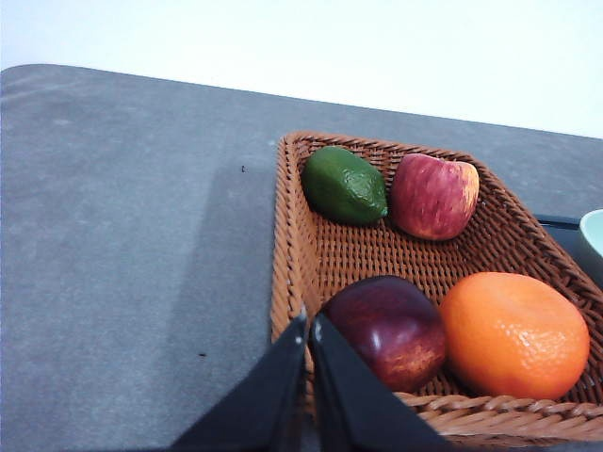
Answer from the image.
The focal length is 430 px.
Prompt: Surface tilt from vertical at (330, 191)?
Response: 6 degrees

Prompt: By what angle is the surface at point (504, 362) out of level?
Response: 63 degrees

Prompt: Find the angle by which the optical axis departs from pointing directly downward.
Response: 57 degrees

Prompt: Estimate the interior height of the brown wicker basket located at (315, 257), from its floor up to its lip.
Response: 5.5 cm

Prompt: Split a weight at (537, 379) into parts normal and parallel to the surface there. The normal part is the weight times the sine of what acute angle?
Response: 23 degrees

